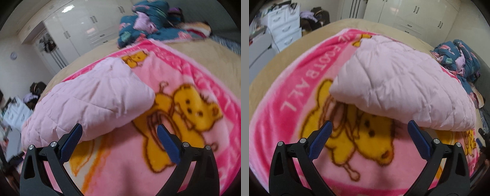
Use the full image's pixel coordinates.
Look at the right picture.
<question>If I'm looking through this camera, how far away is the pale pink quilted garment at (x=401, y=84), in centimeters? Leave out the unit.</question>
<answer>13.7</answer>
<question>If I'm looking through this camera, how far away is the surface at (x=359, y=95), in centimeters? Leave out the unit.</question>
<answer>13.4</answer>
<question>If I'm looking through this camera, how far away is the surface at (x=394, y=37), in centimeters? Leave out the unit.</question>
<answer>70.4</answer>
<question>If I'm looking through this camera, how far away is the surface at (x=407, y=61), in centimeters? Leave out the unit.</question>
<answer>18.5</answer>
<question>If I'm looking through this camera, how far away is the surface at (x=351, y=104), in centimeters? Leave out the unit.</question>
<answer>20.6</answer>
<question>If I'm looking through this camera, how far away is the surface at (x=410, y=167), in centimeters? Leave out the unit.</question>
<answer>14.3</answer>
